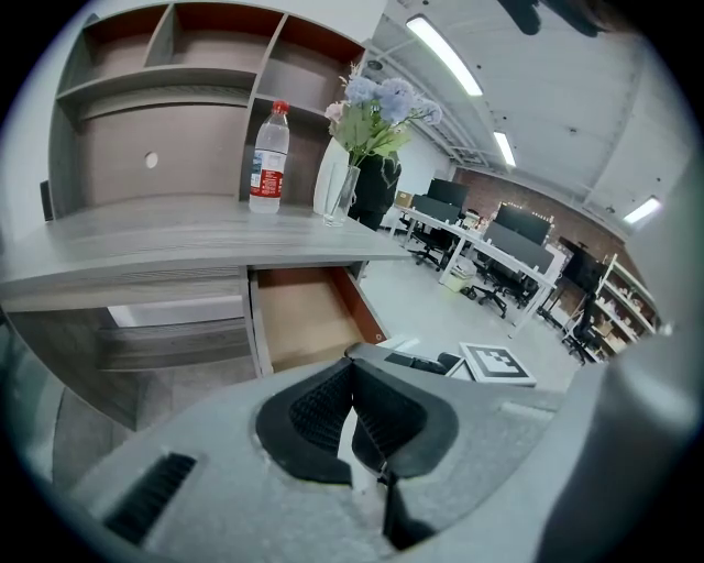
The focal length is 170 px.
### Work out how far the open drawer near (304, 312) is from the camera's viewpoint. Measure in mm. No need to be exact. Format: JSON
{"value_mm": 298}

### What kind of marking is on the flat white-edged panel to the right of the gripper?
A black and white square fiducial-style marker.

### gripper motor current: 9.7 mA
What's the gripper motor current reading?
9.7 mA

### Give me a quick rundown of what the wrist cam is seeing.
A grey wood-look desk with a shelf unit stands on the left, holding a plastic bottle and a vase of flowers, with a drawer pulled out below. Behind it is an office with white desks, monitors, black chairs and ceiling lights. The gripper's black fingers are at the bottom of the frame.

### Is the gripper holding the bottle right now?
No, the bottle is standing on the desk.

